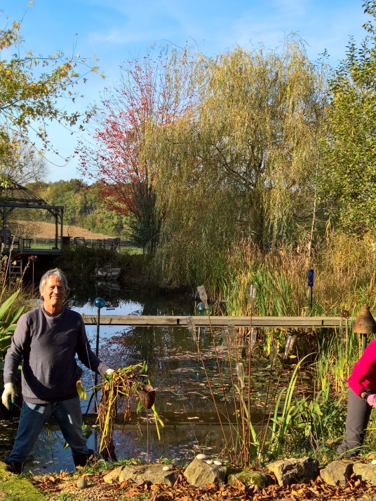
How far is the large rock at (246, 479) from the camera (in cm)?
502.0
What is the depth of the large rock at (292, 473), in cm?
512.1
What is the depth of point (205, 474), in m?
5.02
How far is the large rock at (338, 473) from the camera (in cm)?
514.1
